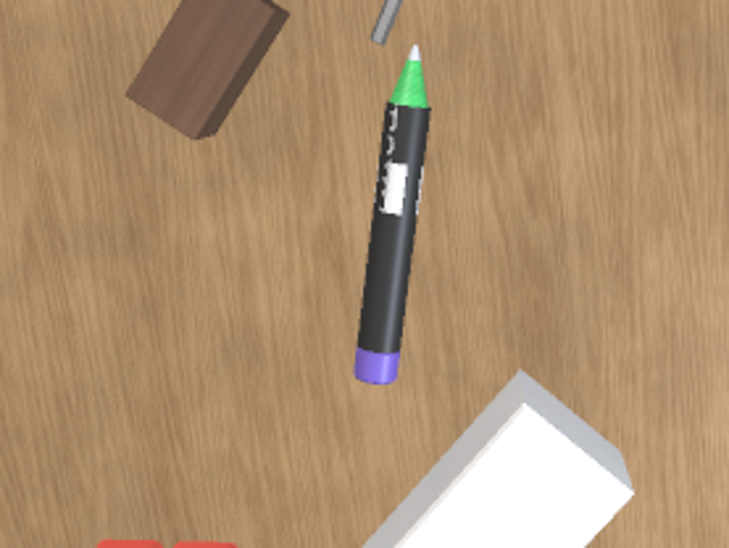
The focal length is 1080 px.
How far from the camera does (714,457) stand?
1.259 feet

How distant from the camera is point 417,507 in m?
0.373

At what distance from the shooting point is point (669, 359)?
379mm

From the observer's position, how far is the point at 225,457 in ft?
1.329

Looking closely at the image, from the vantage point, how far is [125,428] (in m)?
0.407

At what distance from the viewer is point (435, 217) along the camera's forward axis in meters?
0.378

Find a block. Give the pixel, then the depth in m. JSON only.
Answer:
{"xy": [206, 54], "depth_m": 0.349}

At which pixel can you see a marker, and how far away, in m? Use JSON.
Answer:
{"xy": [393, 227], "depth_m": 0.365}

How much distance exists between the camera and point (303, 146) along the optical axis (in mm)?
379
